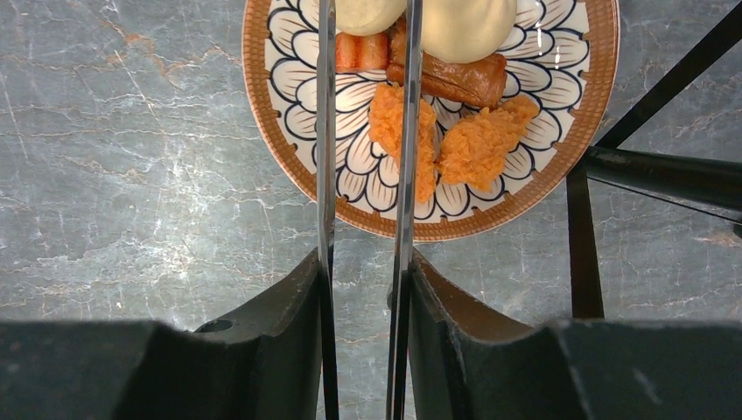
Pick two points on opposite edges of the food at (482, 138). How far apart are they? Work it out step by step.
True size ≈ 3.3 cm
Edges: (456, 123), (506, 153)
Size in the image = √((506 − 456)² + (153 − 123)²) = 58 px
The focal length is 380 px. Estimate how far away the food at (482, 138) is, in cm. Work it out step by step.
Distance = focal length × true size / size in the image = 380 × 3.3 / 58 = 21.6 cm
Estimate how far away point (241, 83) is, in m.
0.24
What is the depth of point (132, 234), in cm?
25.6
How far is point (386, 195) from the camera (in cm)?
23.8
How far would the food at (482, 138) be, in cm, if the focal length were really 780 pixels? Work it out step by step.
Distance = focal length × true size / size in the image = 780 × 3.3 / 58 = 44.4 cm
